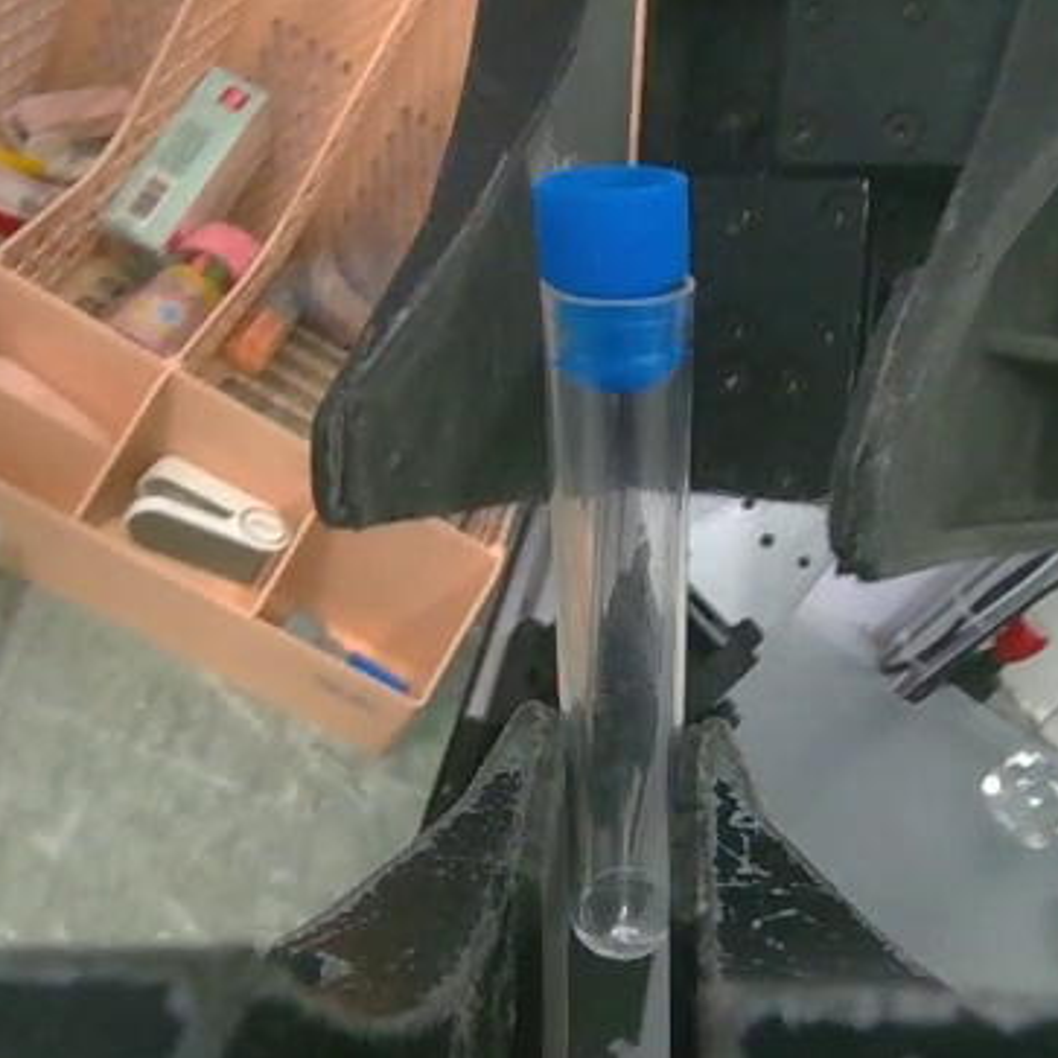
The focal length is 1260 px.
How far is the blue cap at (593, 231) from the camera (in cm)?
9.9
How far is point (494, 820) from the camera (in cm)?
10.6
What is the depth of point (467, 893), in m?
0.090
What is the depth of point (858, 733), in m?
0.820
